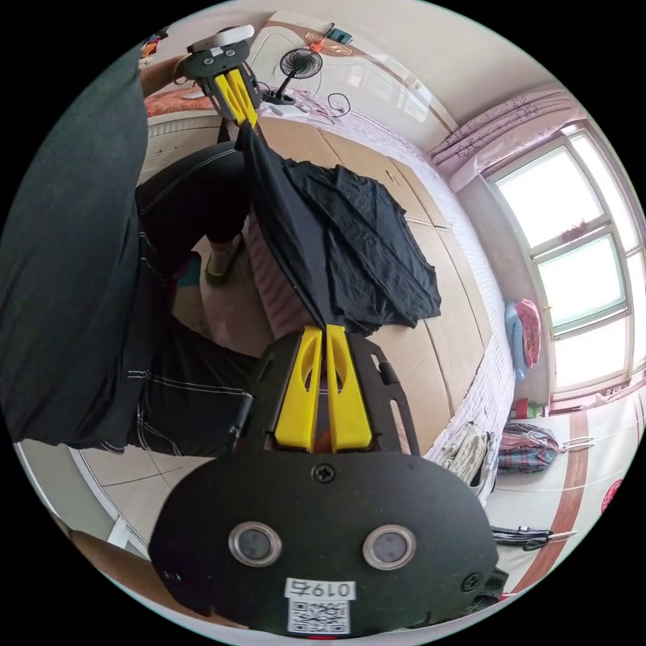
Looking at this photo, would you say the point at <476, 371> is nearer to the camera than the point at <472, 233>?
1) No
2) Yes
Answer:
2
What's the front-to-back distance from the point at <383, 338> to the point at <437, 395>, relative to the camera?
1) 3.1 inches
2) 5.7 inches
Answer:
1
So is the point at <395, 356> further from the camera than 10 inches, would you say?
1) Yes
2) No
Answer:
1
Say whether the point at <484, 261> is located less than 40 inches from the camera that shot this.
1) Yes
2) No
Answer:
2
how far away is the point at <362, 161> from the camera in this shot
1) 29.0 inches
2) 65.4 inches
3) 43.6 inches
Answer:
1
What is the Euclidean distance between the point at <362, 161> and the point at <484, 261>?
1) 77.6 inches
2) 36.1 inches
3) 359.4 inches
4) 167.0 inches
Answer:
1
Distance, the point at <383, 338> to the point at <472, 233>?
1) 97.1 inches
2) 52.5 inches
Answer:
1
